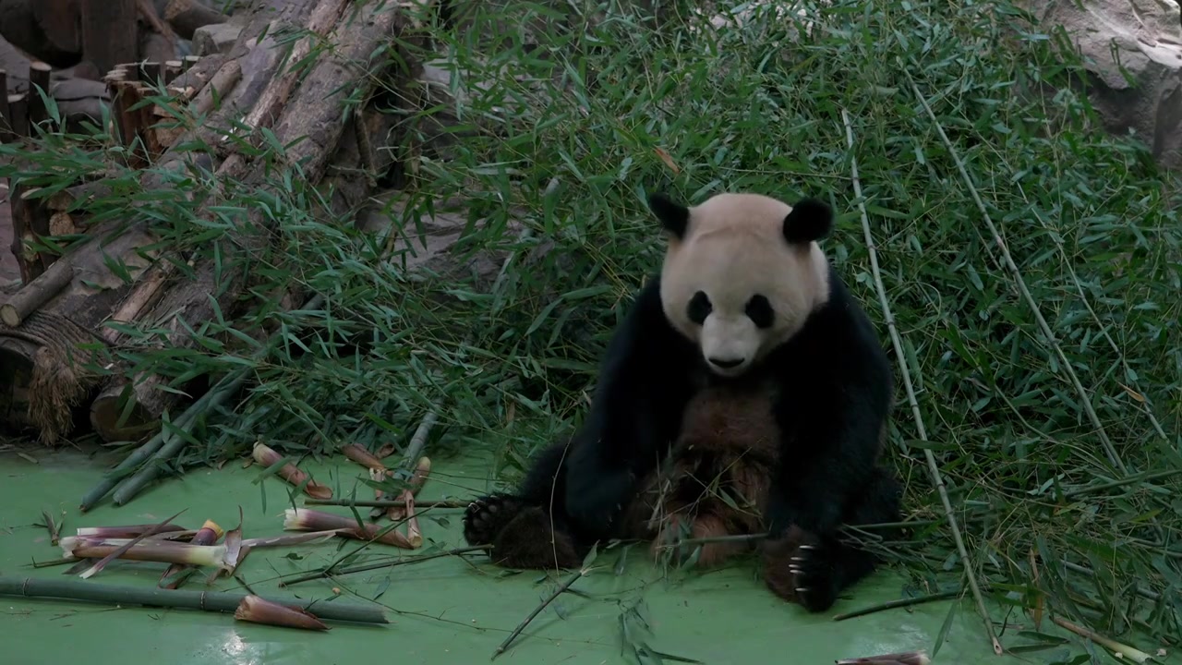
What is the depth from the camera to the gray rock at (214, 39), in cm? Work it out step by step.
Opposite edges: (191, 41), (240, 31)
Real span across the line of sight: about 36.2 cm
Span in the image = sqrt((240 - 191)^2 + (41 - 31)^2) = 50 px
Focal length: about 1130 px
Distance from the camera = focal length * real span / span in the image = 1130 * 36.2 / 50 = 818.1 cm
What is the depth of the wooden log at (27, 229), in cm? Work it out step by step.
Opposite edges: (15, 183), (30, 281)
Real span across the line of sight: about 40.4 cm
Span in the image = sqrt((30 - 15)^2 + (281 - 183)^2) = 99 px
Distance from the camera = focal length * real span / span in the image = 1130 * 40.4 / 99 = 461.1 cm
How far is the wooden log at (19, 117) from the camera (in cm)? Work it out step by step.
Opposite edges: (17, 93), (20, 136)
Real span across the line of sight: about 31.8 cm
Span in the image = sqrt((20 - 17)^2 + (136 - 93)^2) = 43 px
Distance from the camera = focal length * real span / span in the image = 1130 * 31.8 / 43 = 835.7 cm
